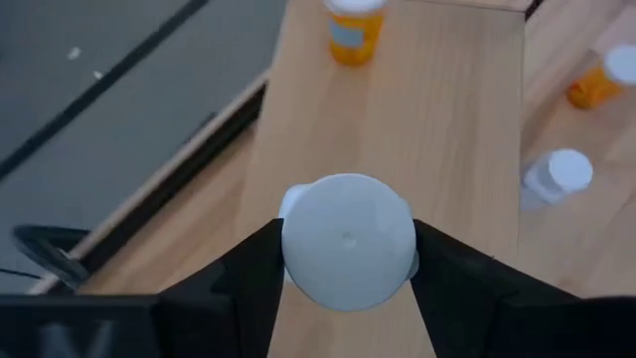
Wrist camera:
**please estimate depth for the orange bottle at (356, 15)
Reply in plain English.**
Relative to the camera, the orange bottle at (356, 15) sits at a depth of 19.9 cm.

**Ignore everything else; how wide is the white cap at (348, 225)? Reply in plain English.**
The span of the white cap at (348, 225) from edge to edge is 3.7 cm.

**I'd like the distance from the camera to the white bottle at (557, 177). Reply in plain English.**
In camera coordinates, the white bottle at (557, 177) has a depth of 29.1 cm.

